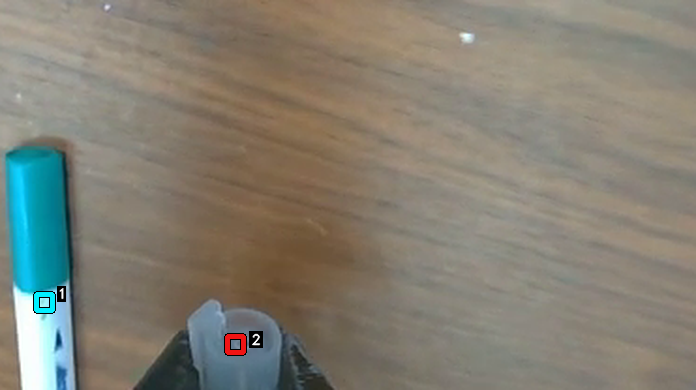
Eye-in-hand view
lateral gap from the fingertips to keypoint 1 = left 4.3 cm
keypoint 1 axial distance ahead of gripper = 1.5 cm
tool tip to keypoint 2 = 2.0 cm
